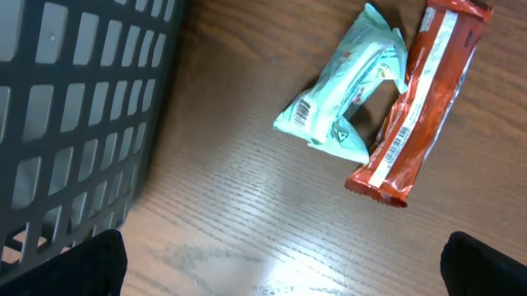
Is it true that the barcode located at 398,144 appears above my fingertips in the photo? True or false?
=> True
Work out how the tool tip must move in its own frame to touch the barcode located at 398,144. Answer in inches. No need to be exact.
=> 4 in right, 2 in down, 6 in forward
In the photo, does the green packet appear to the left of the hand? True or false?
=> False
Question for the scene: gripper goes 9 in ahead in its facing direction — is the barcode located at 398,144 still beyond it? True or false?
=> False
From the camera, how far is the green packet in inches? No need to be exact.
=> 9 in
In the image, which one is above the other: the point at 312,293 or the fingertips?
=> The fingertips
